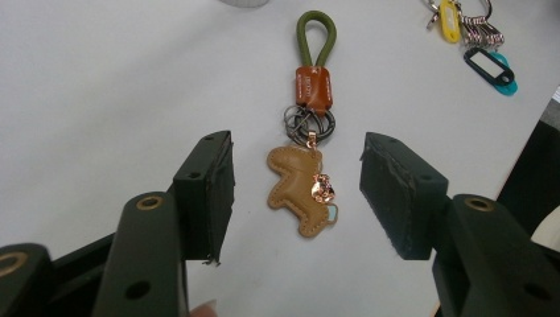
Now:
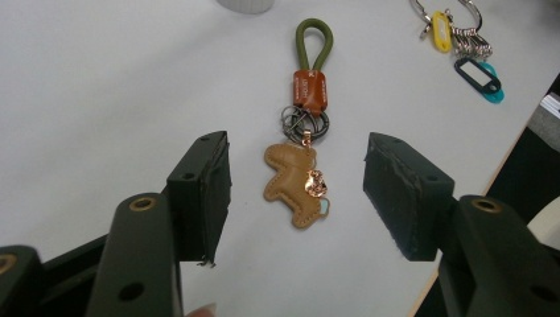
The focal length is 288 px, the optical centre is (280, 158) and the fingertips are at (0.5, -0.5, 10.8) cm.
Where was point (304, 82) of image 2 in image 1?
[307, 79]
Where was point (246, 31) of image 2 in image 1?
[244, 25]
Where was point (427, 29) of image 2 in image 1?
[434, 19]
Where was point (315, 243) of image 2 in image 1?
[322, 252]
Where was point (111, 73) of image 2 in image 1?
[102, 74]
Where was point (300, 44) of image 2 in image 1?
[301, 38]
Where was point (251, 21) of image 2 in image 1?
[249, 15]
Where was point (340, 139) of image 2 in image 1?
[347, 139]
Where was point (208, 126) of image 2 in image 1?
[206, 128]
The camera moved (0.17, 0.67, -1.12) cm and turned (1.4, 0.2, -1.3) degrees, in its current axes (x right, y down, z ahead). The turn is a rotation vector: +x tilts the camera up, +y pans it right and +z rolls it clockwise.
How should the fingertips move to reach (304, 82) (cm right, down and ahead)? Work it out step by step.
Match in image 1: (307, 79)
Lens distortion: small
With the camera's turn undone = (307, 79) rotated by (-1.4, -0.2, 1.3) degrees = (308, 87)
Shift in y = 87 - 82 = 5 px, too small to triangulate
Depth by eye ~ 21.7 cm
Right of the camera = (x - centre x) * depth / focal length = (304 - 280) * 21.7 / 288 = 1.8 cm
Down from the camera = (y - centre y) * depth / focal length = (82 - 158) * 21.7 / 288 = -5.7 cm
Offset = (right, down, depth) - fingertips = (1.8, -5.7, 21.7) - (0.5, -0.5, 10.8) = (1.3, -5.2, 10.9) cm
Would the fingertips close on that exact spot? no
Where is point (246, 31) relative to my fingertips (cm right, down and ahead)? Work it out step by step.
Match in image 1: (244, 25)
Lens distortion: small
With the camera's turn undone = (244, 25) rotated by (-1.4, -0.2, 1.3) degrees = (246, 33)
Shift in y = 33 - 31 = 2 px, too small to triangulate
Depth by eye ~ 24.4 cm
Right of the camera = (x - centre x) * depth / focal length = (246 - 280) * 24.4 / 288 = -2.9 cm
Down from the camera = (y - centre y) * depth / focal length = (31 - 158) * 24.4 / 288 = -10.8 cm
Offset = (right, down, depth) - fingertips = (-2.9, -10.8, 24.4) - (0.5, -0.5, 10.8) = (-3.4, -10.3, 13.6) cm
Would the fingertips close on that exact spot? no
